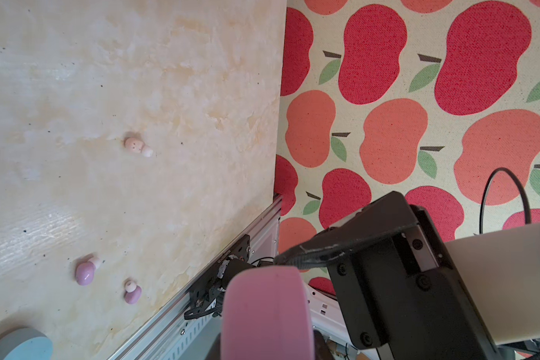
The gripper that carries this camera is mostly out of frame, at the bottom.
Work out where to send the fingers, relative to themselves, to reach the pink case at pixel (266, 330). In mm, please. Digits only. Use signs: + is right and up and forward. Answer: [-1, +24, -14]
